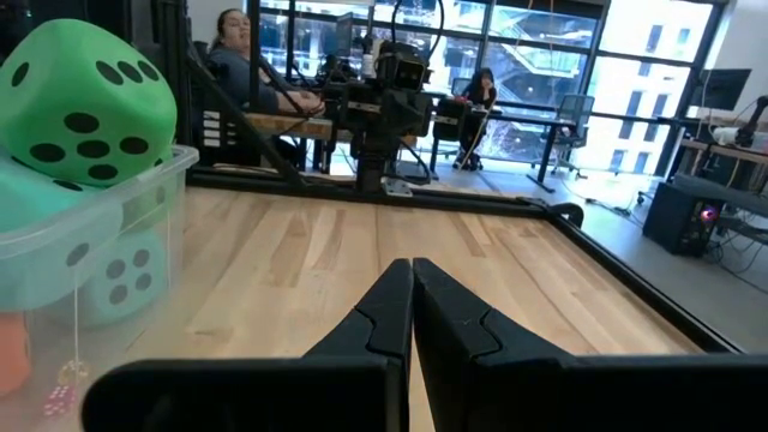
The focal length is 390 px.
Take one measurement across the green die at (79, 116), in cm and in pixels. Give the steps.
Real size ≈ 10.2 cm
Endpoints: (45, 173), (125, 43)
Apparent size = √((125 − 45)² + (173 − 43)²) = 153 px
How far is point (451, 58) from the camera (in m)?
4.723
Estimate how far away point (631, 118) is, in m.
4.734
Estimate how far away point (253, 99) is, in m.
1.828
